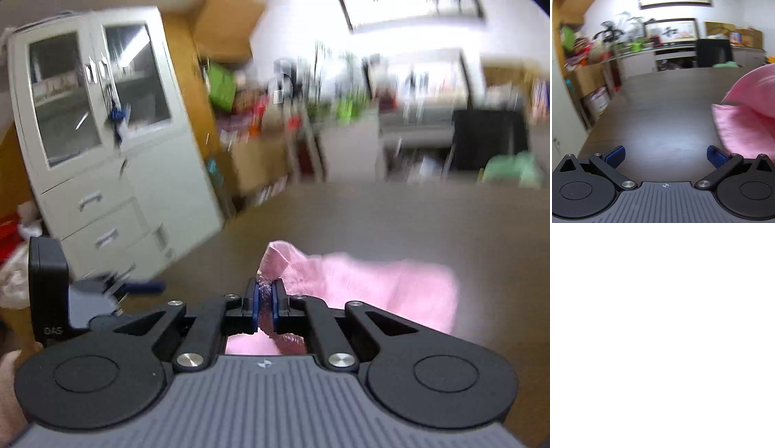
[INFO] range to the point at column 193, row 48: 162.1 centimeters
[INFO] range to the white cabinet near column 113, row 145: 93.9 centimeters
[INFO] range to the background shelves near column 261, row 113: 209.9 centimeters
